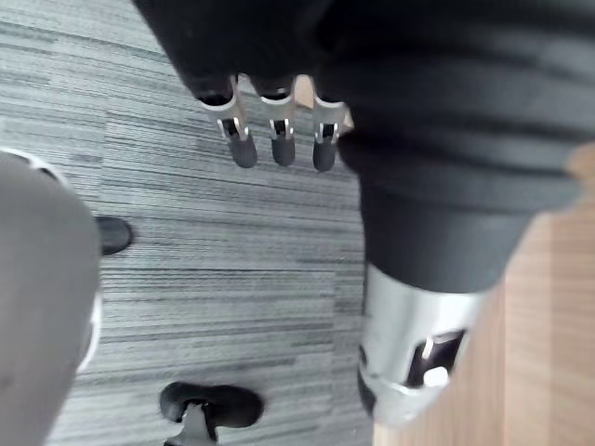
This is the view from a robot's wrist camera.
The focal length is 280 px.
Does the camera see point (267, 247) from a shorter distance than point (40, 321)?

no

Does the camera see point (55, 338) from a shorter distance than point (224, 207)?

yes

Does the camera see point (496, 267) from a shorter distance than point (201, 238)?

yes

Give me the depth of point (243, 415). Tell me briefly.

Relative to the camera, point (243, 415) sits at a depth of 54.1 cm.

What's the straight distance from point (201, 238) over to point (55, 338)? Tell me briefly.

Between point (201, 238) and point (55, 338), the distance is 47.5 cm.

